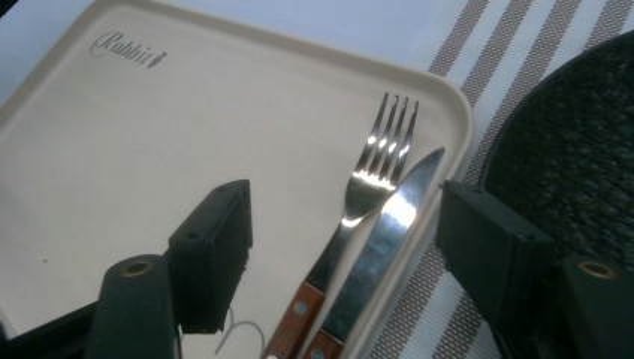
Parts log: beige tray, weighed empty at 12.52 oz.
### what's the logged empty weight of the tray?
The tray's logged empty weight is 12.52 oz.

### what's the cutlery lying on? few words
a beige tray with rounded corners

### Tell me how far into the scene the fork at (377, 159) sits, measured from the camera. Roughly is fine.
Around 181 mm.

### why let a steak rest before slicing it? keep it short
so it keeps more of its juices

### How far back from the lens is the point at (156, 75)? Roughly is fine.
Around 263 mm.

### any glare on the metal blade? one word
Yes

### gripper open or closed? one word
Open

